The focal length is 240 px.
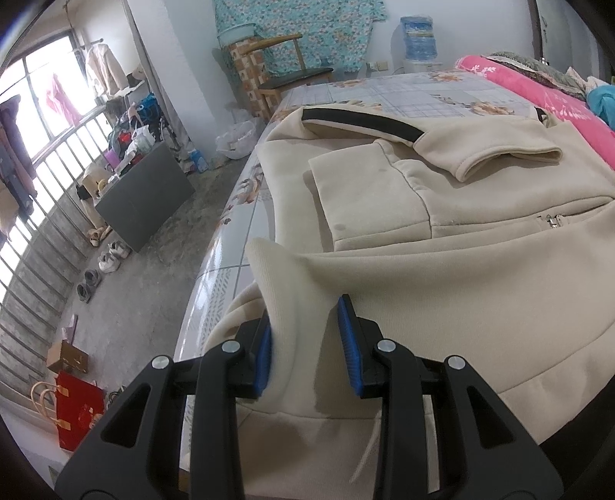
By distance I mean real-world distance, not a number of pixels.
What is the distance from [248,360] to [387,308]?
77 millimetres

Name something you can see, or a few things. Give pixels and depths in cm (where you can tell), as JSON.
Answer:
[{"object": "large cream jacket", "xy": [442, 277], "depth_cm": 11.3}, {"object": "red bag", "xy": [77, 415]}, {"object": "black collar band", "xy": [357, 119]}, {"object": "wooden chair", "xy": [295, 81], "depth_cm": 111.7}, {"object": "grey box", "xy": [145, 196], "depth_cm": 110.7}]

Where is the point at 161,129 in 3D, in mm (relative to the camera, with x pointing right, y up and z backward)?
(-1226, 977, -1514)

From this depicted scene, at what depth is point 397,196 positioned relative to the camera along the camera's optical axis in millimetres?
152

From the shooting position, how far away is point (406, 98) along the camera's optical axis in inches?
14.05

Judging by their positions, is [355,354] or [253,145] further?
[253,145]

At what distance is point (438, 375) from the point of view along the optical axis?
66 millimetres

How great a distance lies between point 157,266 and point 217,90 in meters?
1.362

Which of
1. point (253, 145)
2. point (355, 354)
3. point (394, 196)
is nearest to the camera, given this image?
point (355, 354)

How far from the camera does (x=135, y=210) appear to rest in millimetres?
1079

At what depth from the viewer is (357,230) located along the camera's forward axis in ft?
0.469

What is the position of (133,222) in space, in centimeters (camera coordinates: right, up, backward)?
(-100.8, 14.0, -108.1)

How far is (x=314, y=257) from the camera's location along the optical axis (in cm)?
13.5

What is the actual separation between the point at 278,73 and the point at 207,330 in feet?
6.921

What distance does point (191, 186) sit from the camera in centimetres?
135.4

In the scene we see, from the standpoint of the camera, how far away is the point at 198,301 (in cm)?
17.2

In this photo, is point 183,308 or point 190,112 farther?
point 190,112

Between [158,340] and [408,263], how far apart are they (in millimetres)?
967
